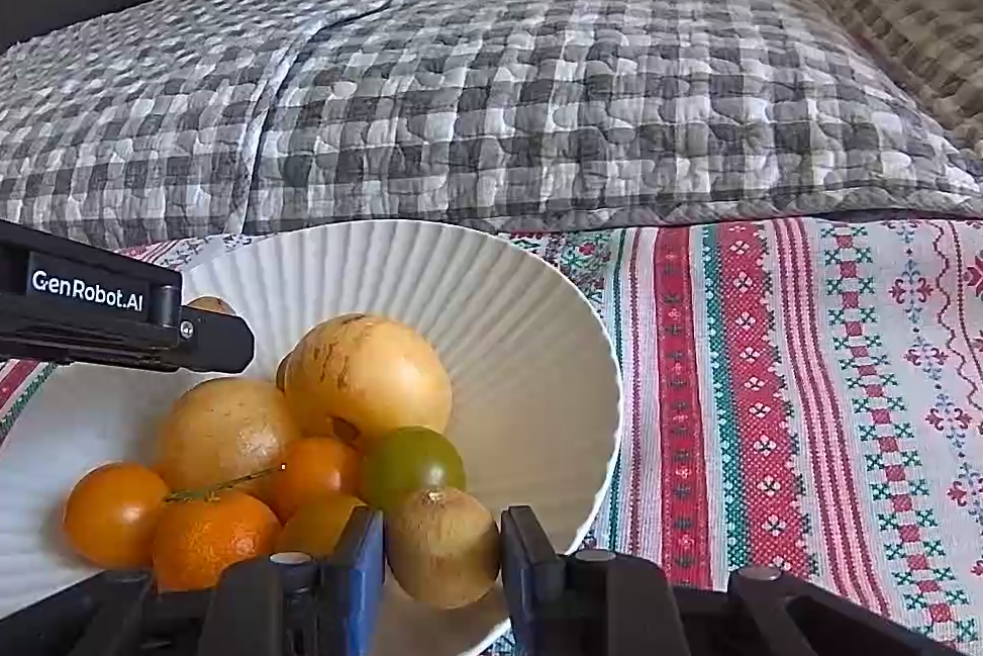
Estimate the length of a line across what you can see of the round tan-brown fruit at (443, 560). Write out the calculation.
True size: about 2.3 cm
Edges: (443, 487), (443, 608)
Size in pixels = 608 - 487 = 121 px
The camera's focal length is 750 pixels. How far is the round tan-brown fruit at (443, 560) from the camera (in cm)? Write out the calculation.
Depth = focal length * true size / size in pixels = 750 * 2.3 / 121 = 14.3 cm
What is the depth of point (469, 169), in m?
0.342
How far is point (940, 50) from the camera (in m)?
0.348
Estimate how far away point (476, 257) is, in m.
0.267
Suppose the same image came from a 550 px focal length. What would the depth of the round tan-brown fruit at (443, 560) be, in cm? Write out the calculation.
Depth = focal length * true size / size in pixels = 550 * 2.3 / 121 = 10.5 cm
